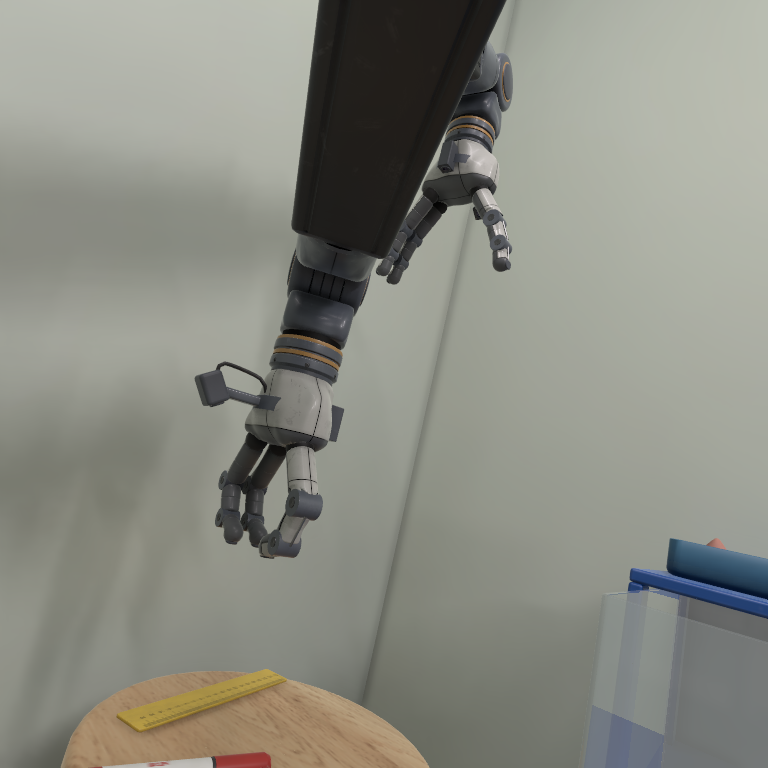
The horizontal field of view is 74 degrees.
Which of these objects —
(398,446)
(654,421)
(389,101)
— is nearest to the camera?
(389,101)

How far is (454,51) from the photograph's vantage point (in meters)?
0.213

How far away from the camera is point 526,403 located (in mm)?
977

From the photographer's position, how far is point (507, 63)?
615 millimetres

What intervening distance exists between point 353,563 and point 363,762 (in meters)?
0.465

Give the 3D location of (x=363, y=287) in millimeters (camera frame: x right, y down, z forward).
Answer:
(-18, -83, 438)

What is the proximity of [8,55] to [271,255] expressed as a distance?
1.144 feet

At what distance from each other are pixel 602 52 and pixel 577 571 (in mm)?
1080

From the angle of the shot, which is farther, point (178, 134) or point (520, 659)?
point (520, 659)

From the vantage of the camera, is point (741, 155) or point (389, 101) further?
point (741, 155)

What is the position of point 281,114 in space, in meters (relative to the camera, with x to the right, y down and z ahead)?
(-0.150, -0.394, 0.748)

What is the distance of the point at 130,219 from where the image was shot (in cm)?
58.7

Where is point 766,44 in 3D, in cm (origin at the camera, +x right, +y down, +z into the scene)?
(68.6, -60.9, 91.7)

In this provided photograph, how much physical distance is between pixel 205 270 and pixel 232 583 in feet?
1.438

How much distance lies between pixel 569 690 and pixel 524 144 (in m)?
1.088

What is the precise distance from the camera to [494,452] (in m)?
0.985

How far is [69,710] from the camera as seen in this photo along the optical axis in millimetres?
567

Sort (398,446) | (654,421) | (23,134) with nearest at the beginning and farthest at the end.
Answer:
(23,134), (654,421), (398,446)

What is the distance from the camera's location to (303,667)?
0.856 meters

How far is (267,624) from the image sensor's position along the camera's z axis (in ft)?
2.584

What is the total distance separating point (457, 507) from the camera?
995 millimetres

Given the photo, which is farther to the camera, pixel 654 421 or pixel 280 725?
pixel 654 421

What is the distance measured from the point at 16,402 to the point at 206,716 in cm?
36.1
